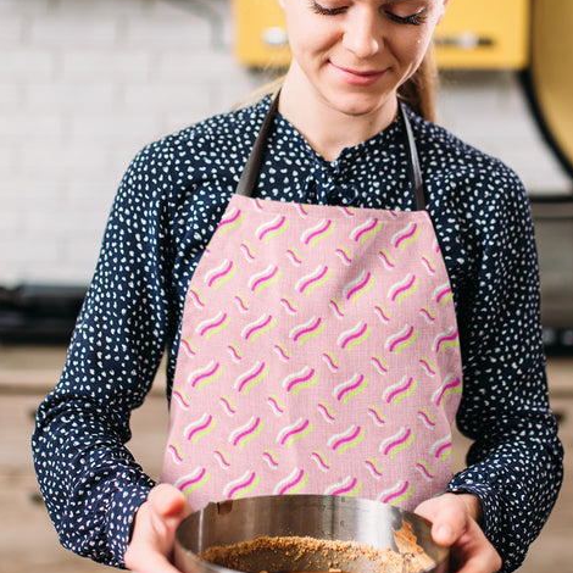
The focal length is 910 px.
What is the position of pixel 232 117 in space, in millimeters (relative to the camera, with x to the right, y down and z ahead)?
(-68, -213, 1136)

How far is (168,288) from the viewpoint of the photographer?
1.09 metres

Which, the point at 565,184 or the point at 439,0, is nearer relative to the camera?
the point at 439,0

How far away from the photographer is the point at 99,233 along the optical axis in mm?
2535

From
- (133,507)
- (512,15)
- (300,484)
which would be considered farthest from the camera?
(512,15)

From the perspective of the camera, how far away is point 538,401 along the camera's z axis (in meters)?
1.09

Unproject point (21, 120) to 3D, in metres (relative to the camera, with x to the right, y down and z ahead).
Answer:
(-0.72, -0.45, 2.47)

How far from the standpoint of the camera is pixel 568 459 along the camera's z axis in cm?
203

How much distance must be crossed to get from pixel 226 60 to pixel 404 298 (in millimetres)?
1579

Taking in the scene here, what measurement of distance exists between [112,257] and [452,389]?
43 cm

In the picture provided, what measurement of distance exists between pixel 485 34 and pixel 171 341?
1.40m

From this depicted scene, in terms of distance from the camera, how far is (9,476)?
205cm

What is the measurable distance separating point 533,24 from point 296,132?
157 cm

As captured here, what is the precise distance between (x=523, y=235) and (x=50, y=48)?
1.73m

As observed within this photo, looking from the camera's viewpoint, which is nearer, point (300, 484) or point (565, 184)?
point (300, 484)

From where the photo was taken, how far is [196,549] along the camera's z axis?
0.71m

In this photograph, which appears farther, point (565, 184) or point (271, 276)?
point (565, 184)

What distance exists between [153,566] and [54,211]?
6.43ft

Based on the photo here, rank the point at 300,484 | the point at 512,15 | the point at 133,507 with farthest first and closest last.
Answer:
1. the point at 512,15
2. the point at 300,484
3. the point at 133,507

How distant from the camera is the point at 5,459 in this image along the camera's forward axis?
6.71 feet

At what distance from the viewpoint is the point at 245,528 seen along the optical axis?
2.46ft

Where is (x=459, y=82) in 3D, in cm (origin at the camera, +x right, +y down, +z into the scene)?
(48, -56, 246)

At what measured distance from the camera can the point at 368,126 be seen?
111 cm
